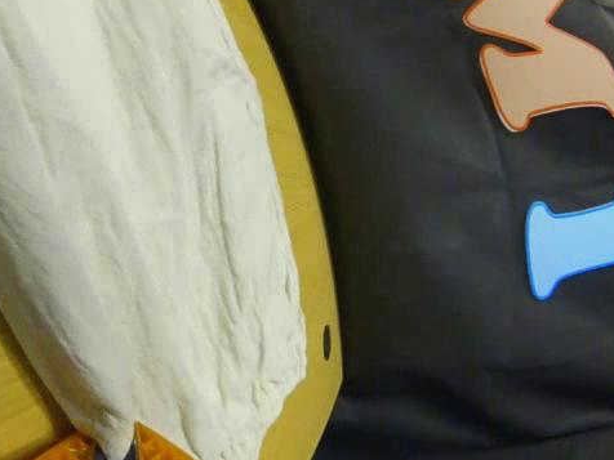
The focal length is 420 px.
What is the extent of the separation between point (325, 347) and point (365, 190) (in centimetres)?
29.5

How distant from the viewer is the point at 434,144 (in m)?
0.643

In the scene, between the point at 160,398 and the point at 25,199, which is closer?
the point at 25,199

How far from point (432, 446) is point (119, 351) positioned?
0.921 meters

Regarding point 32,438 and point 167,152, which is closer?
point 32,438

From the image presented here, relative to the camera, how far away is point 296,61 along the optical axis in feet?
2.307

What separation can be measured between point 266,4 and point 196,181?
26.11 inches

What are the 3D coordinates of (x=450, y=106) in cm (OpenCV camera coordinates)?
(24.9, -21.2, 61.3)

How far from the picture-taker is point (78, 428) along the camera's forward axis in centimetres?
10.3

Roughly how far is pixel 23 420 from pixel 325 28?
2.462 ft

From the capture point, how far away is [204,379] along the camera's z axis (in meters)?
0.185

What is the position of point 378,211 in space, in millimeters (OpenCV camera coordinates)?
(126, -35, 712)

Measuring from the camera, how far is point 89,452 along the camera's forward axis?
9.5 cm

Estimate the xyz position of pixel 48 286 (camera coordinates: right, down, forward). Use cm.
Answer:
(-6.9, 1.8, 9.4)

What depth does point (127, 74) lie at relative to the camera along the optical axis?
16.9 centimetres

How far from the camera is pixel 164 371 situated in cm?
14.6

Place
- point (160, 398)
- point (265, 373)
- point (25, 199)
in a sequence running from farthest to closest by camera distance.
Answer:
point (265, 373) > point (160, 398) > point (25, 199)

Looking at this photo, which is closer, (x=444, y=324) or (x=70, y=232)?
(x=70, y=232)

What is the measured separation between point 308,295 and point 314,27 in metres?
0.514

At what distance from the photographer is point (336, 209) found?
745mm

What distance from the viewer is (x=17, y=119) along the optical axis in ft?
0.287

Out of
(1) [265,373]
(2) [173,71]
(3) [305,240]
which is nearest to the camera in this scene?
(2) [173,71]

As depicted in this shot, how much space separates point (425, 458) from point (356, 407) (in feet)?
0.827
